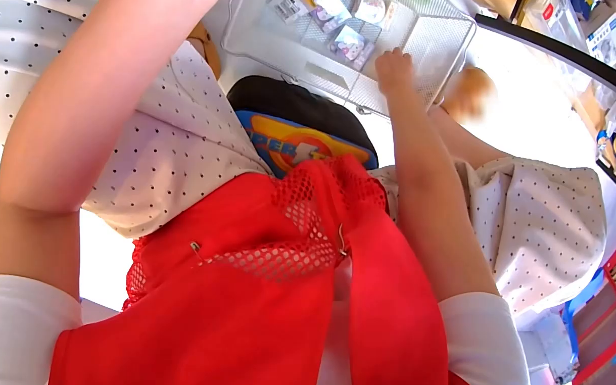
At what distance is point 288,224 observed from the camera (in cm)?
28.3

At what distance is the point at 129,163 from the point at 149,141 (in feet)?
0.093

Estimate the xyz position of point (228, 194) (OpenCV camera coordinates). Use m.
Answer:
(-0.082, 0.002, 0.313)

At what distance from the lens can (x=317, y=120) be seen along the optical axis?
0.439m

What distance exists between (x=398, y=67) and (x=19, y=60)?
533 mm

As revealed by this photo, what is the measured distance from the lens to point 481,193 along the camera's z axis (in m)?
0.323

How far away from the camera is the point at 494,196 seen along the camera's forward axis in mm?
326

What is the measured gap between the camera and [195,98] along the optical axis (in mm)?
319

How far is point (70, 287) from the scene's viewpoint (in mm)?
172

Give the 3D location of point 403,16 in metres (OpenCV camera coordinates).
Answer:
(0.209, -0.348, 0.539)

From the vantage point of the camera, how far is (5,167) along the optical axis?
5.67 inches

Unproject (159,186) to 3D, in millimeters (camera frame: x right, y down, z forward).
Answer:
(-141, -5, 275)

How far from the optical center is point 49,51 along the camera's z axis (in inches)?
5.89

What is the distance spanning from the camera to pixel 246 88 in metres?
0.465

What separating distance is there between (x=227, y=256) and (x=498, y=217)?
1.004ft
